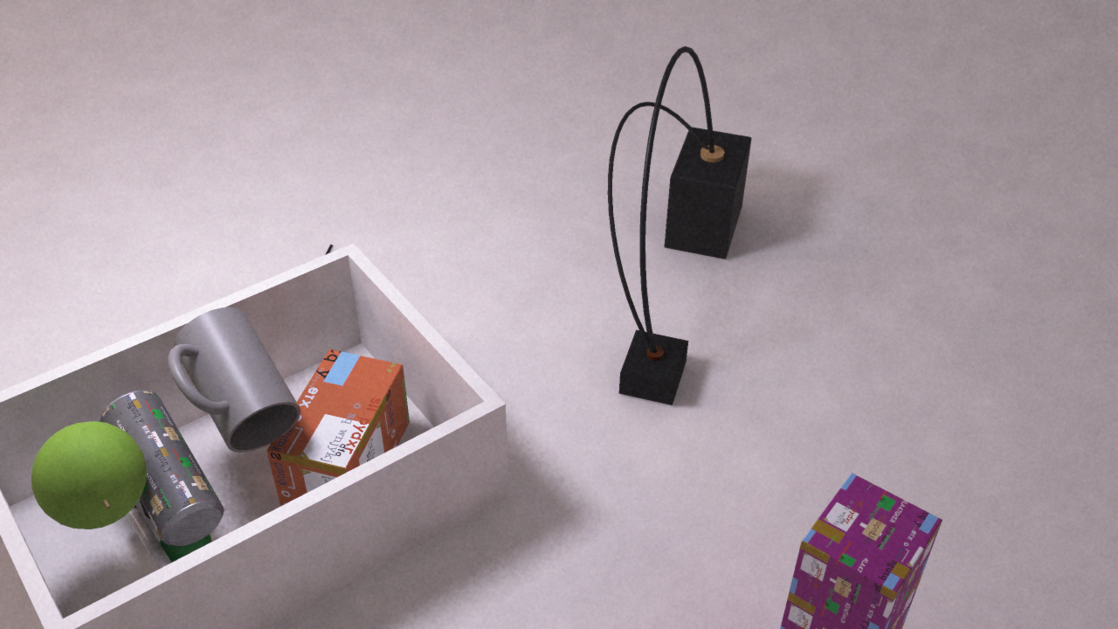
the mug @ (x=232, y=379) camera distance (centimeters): 94.7
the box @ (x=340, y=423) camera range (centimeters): 100.7
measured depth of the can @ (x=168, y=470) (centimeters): 94.2
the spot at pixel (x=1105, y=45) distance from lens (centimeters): 164.7
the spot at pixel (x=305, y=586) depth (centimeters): 94.8
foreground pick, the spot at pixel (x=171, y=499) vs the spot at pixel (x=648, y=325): spot at pixel (x=171, y=499)
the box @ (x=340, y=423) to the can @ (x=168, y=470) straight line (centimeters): 14.6
